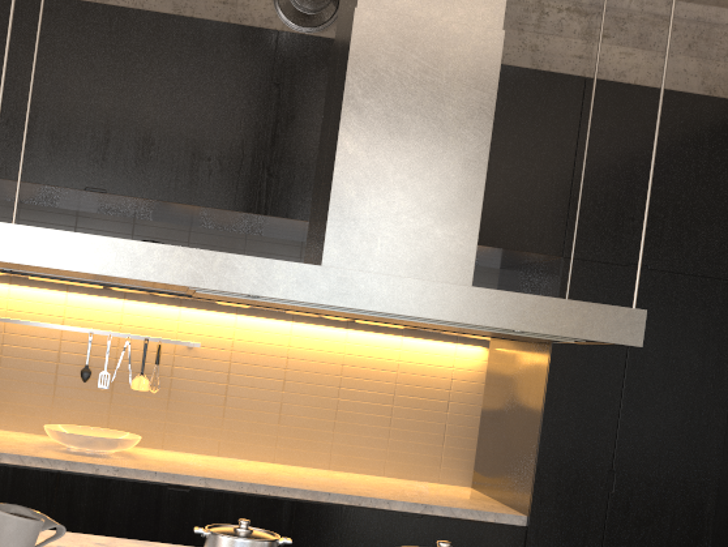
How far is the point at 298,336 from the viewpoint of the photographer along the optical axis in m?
6.30

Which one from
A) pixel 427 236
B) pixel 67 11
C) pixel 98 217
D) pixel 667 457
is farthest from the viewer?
pixel 98 217

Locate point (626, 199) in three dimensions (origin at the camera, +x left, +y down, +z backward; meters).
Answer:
(-1.22, -0.34, -5.59)

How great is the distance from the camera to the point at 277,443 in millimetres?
6258

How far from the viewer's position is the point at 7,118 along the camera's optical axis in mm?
5112

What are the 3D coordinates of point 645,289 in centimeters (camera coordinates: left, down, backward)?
(-131, 8, -558)

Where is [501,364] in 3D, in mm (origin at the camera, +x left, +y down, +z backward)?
(-724, 487, -6216)

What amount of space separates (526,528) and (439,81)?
3.09 meters

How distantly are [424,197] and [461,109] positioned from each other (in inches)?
9.3

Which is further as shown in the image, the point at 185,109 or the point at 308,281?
the point at 185,109

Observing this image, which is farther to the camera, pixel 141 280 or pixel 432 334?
pixel 432 334

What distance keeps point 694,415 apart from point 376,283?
10.7 ft

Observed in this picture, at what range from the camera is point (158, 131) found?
5227 mm

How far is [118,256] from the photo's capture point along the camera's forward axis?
8.79ft

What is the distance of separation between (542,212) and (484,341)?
3.88 feet

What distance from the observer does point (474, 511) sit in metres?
5.42

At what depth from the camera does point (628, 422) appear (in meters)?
5.54

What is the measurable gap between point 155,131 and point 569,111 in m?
1.92

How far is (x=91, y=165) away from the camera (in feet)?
16.9

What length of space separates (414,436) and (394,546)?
1135 mm

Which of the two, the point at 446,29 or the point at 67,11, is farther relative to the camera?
the point at 67,11

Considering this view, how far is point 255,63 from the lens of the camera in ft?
17.4

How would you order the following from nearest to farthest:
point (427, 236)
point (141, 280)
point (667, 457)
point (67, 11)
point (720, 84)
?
1. point (141, 280)
2. point (427, 236)
3. point (67, 11)
4. point (667, 457)
5. point (720, 84)
